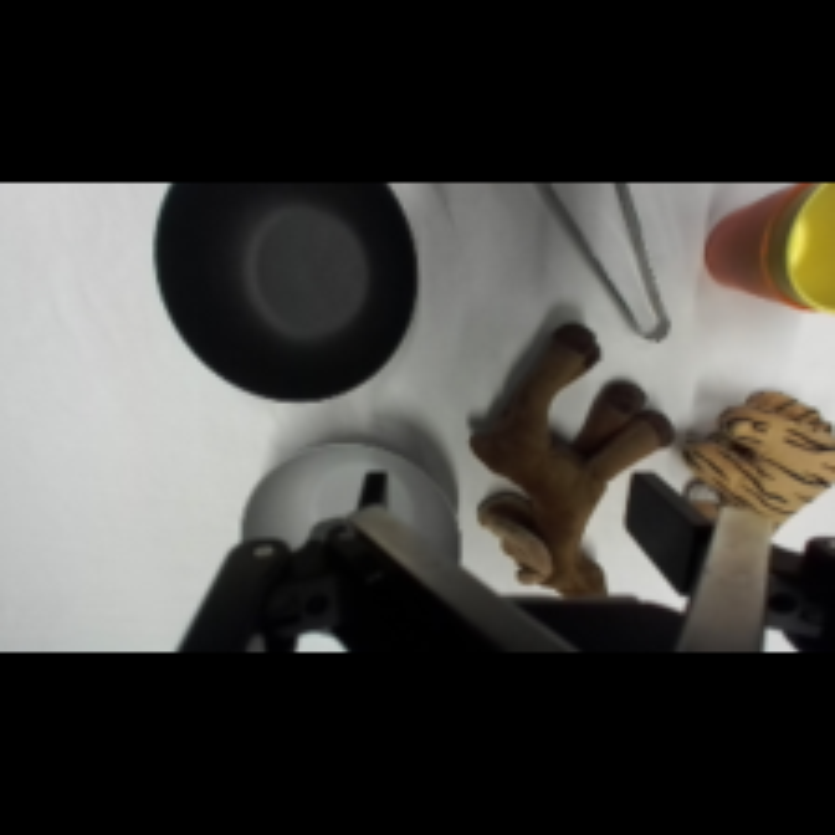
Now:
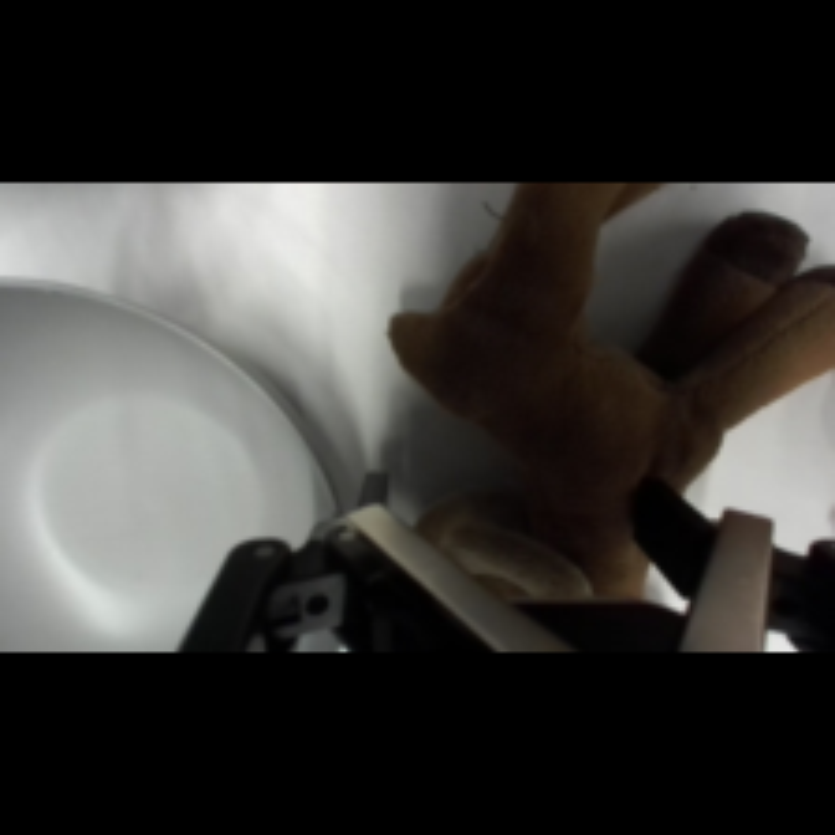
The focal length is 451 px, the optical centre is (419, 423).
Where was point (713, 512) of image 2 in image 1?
[609, 503]
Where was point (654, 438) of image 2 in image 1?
[571, 480]
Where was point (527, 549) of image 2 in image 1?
[525, 523]
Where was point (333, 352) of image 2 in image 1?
[438, 441]
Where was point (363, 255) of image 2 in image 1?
[451, 401]
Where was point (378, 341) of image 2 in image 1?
[458, 436]
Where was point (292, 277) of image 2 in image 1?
[420, 411]
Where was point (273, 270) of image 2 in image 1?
[412, 408]
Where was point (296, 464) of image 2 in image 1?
[424, 490]
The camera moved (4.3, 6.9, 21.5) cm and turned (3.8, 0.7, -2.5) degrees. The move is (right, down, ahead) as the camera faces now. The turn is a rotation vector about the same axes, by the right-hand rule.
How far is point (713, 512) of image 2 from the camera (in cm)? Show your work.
Same point in image 1: (609, 503)
Lens distortion: small
With the camera's turn undone = (609, 503) rotated by (-3.8, -0.7, 2.5) degrees = (601, 542)
Disparity in x = 601 - 713 = -112 px
Pixels from centre = 601 - 419 = 182 px
Depth = (focal length × move right - pixels from centre × move ahead) / disparity = (451 × 4.3 - 182 × 21.5) / (-112) = (1939.3 - 3913) / (-112) = -1973.7 / (-112) = 17.6 cm
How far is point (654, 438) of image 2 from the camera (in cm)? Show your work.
Same point in image 1: (571, 480)
Lens distortion: small
With the camera's turn undone = (571, 480) rotated by (-3.8, -0.7, 2.5) degrees = (563, 517)
Disparity in x = 563 - 654 = -91 px
Pixels from centre = 563 - 419 = 144 px
Depth = (focal length × move right - pixels from centre × move ahead) / disparity = (451 × 4.3 - 144 × 21.5) / (-91) = (1939.3 - 3096) / (-91) = -1156.7 / (-91) = 12.7 cm
